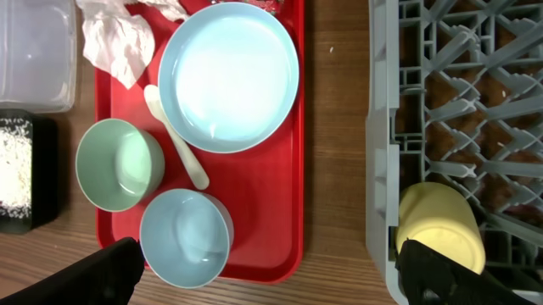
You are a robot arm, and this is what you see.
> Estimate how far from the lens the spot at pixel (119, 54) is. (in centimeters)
About 36.4 cm.
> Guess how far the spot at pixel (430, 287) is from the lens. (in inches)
About 3.0 in.
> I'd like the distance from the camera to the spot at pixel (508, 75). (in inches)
About 10.5 in.
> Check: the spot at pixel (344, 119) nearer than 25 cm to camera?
No.
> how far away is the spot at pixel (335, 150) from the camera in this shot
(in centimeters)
About 32.8 cm.
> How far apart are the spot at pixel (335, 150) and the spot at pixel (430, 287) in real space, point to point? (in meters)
About 0.256 m.
